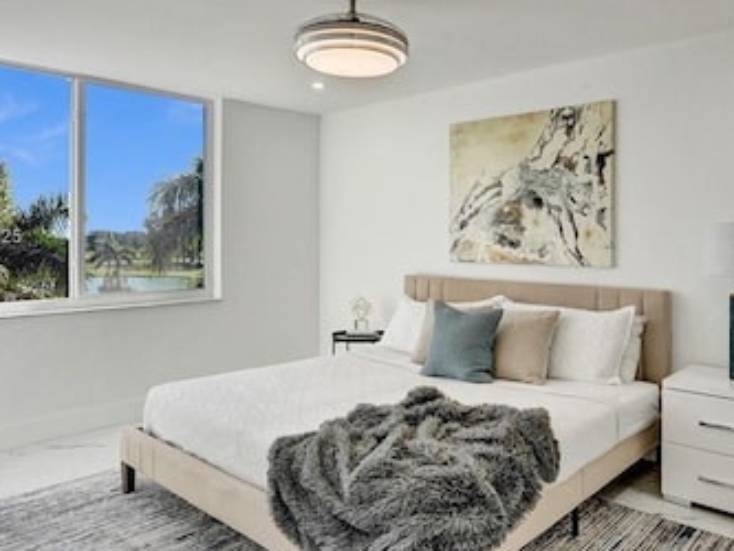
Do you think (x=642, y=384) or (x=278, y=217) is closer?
(x=642, y=384)

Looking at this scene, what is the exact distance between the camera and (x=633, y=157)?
3.44m

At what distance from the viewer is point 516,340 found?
3.36m

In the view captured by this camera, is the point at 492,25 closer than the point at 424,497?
No

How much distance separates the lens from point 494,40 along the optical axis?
3336 millimetres

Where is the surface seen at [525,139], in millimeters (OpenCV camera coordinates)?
(1083, -917, 3938)

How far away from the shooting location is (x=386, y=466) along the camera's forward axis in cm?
215

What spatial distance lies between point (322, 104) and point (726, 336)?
3.62m

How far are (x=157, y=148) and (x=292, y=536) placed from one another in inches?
139

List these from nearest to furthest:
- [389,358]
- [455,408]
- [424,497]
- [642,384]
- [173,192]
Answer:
1. [424,497]
2. [455,408]
3. [642,384]
4. [389,358]
5. [173,192]

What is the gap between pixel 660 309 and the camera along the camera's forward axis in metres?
3.30

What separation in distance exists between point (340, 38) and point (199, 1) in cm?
98

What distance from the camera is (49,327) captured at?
4.39 meters

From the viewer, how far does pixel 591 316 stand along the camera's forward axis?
3.40 meters

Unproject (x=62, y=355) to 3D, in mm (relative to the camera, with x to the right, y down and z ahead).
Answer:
(-2003, 523, 4448)

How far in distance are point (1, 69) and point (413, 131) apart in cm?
278

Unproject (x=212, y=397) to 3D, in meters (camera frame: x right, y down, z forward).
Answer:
(-0.72, 0.58, 3.12)

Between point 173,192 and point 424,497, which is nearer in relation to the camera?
point 424,497

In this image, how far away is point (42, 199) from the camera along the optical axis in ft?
14.4

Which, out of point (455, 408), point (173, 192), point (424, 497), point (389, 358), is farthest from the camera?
point (173, 192)

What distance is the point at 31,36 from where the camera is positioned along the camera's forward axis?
363 centimetres

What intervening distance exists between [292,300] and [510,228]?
2324 millimetres

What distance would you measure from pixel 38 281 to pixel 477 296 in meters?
2.98
